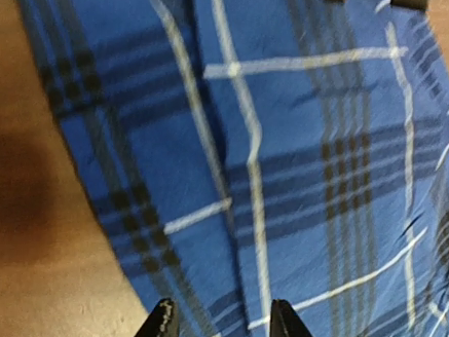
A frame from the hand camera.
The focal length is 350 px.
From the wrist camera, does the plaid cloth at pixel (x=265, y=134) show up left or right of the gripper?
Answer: right
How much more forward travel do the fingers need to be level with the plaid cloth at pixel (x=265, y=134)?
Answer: 0.085 m
